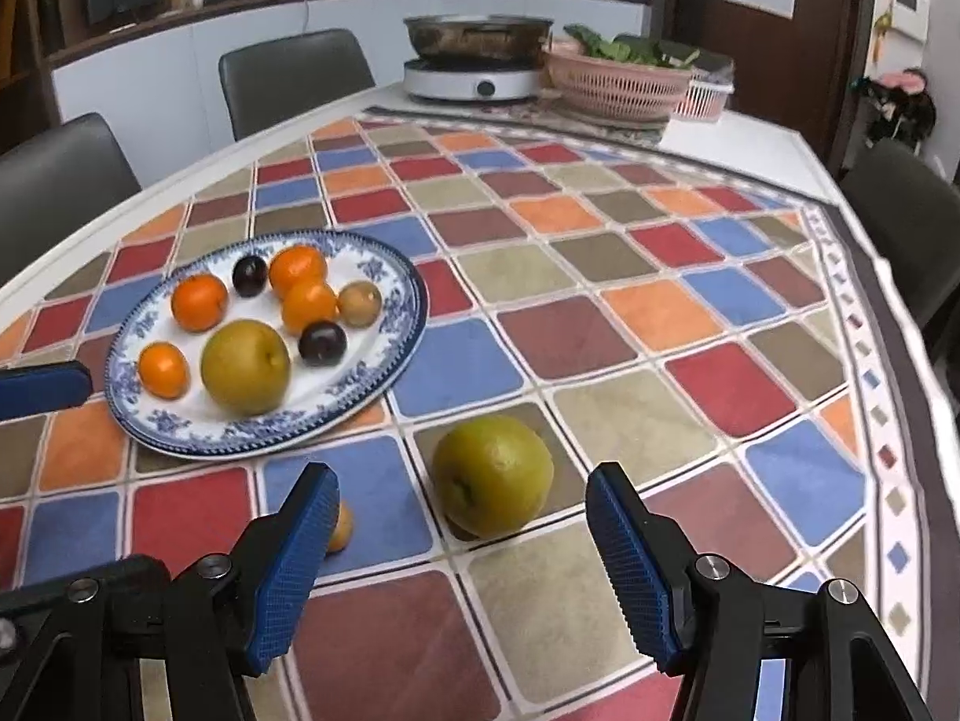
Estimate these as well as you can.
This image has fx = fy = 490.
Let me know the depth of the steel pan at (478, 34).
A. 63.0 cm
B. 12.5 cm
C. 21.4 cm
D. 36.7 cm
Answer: A
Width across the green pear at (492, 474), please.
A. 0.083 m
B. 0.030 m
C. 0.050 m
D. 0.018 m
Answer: C
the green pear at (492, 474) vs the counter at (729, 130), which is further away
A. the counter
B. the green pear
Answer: A
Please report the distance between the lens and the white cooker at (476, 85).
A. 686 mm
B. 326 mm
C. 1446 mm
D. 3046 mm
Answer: A
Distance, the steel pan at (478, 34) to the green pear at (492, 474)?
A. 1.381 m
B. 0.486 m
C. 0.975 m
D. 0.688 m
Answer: D
